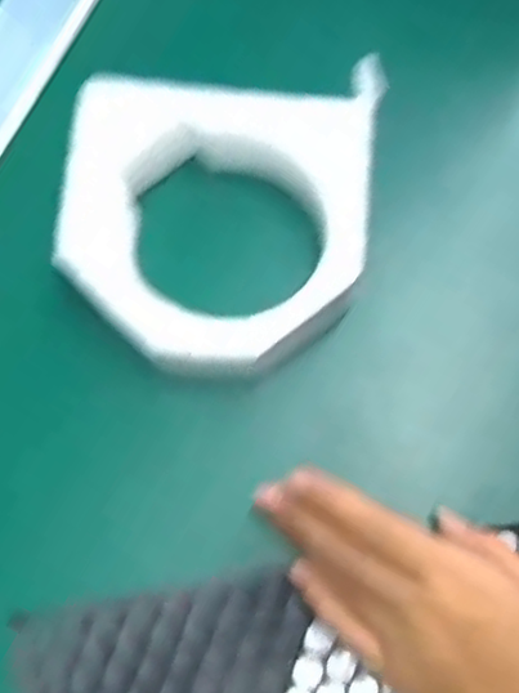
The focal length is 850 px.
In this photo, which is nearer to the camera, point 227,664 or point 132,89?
point 227,664

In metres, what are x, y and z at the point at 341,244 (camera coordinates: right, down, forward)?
(0.035, -0.042, 0.359)

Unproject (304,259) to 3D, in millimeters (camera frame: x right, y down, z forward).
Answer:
(22, -40, 404)

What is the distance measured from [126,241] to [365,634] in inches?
7.59

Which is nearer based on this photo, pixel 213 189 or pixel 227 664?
pixel 227 664

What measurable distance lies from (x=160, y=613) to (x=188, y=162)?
19.6 cm

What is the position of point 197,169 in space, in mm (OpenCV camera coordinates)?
(-27, -78, 390)

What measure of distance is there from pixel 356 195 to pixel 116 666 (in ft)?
0.707

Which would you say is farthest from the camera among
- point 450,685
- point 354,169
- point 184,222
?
point 184,222

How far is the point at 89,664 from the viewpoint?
32.7 centimetres

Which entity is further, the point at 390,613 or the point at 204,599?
the point at 204,599

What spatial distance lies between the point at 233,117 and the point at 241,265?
0.068m

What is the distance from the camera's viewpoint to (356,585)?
31.4cm

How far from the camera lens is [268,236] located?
15.82 inches

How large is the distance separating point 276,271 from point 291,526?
0.131m

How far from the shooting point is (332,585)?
0.323 m

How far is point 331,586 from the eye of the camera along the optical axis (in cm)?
32.3

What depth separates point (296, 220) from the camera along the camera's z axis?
1.309ft

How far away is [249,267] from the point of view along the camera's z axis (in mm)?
407

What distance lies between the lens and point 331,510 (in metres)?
0.316

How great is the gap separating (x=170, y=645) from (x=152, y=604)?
0.059 ft

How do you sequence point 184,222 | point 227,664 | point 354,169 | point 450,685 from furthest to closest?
point 184,222 > point 354,169 > point 227,664 > point 450,685

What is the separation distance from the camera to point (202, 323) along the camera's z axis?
355mm
